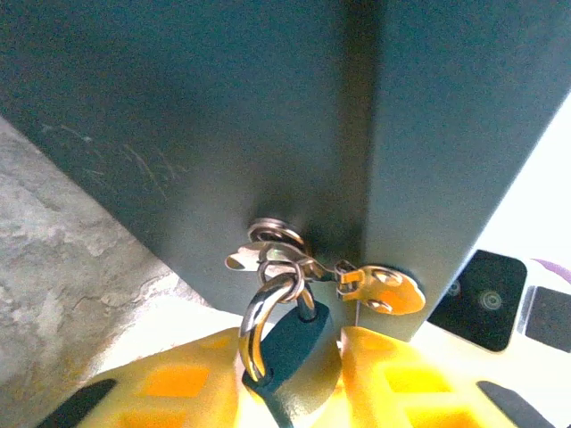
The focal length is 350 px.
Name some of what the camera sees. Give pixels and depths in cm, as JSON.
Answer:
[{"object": "padlock", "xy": [287, 342], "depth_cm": 7.9}]

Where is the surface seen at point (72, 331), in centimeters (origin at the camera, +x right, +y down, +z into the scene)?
(-4.9, 2.6, 7.8)

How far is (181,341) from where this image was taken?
12.5cm

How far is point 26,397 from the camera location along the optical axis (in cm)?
7.0

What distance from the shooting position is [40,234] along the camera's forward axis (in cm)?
6.7

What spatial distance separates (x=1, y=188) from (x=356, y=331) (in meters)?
0.077

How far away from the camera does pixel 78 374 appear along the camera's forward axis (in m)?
0.082

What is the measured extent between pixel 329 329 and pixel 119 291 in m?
0.055

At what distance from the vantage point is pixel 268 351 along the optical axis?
0.254 feet

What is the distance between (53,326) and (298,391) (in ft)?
0.176

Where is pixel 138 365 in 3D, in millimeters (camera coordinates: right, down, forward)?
(-30, 30, 69)

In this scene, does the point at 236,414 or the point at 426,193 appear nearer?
the point at 426,193

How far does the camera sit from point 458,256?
0.064 m

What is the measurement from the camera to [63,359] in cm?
7.7

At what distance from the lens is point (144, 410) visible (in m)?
0.057

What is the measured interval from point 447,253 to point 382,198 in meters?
0.019

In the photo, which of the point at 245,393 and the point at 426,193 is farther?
the point at 245,393

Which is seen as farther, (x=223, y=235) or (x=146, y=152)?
(x=223, y=235)
